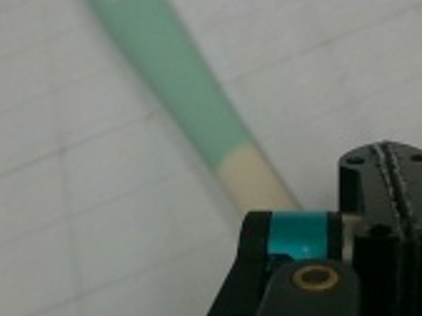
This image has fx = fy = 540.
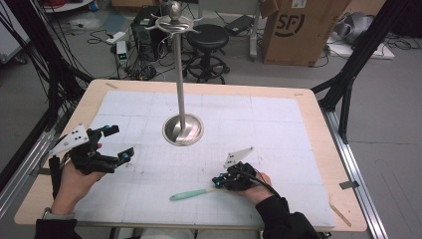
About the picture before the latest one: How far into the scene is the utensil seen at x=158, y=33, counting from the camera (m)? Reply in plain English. The utensil seen at x=158, y=33 appears at a camera distance of 0.151 metres.
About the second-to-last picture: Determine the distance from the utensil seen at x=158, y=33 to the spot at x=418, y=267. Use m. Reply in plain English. The utensil seen at x=158, y=33 and the spot at x=418, y=267 sit about 0.103 metres from each other.
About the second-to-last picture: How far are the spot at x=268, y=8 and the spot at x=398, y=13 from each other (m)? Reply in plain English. The Euclidean distance from the spot at x=268, y=8 to the spot at x=398, y=13 measures 0.034 metres.
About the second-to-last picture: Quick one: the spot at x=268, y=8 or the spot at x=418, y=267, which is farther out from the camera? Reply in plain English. In terms of distance to the camera, between the spot at x=418, y=267 and the spot at x=268, y=8 the larger belongs to the spot at x=268, y=8.
